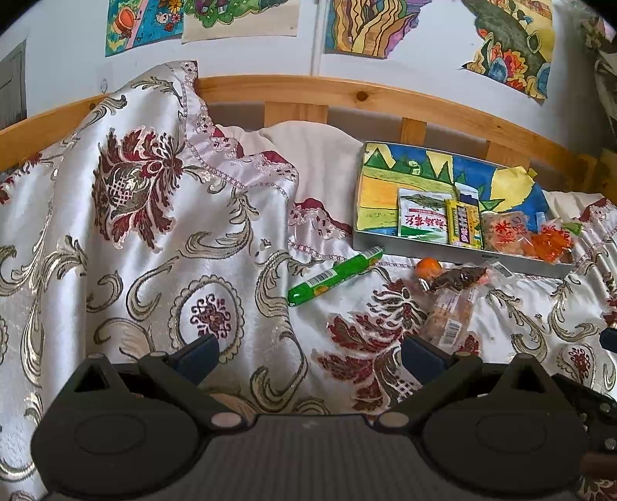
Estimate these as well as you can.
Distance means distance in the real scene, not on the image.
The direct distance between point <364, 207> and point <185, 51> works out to 51.6 centimeters.
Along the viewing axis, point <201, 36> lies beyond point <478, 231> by 7.4 centimeters.
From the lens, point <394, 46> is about 41.6 centimeters away.
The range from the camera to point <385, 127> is 47.4 centimeters.
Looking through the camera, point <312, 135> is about 44.9 centimeters away.
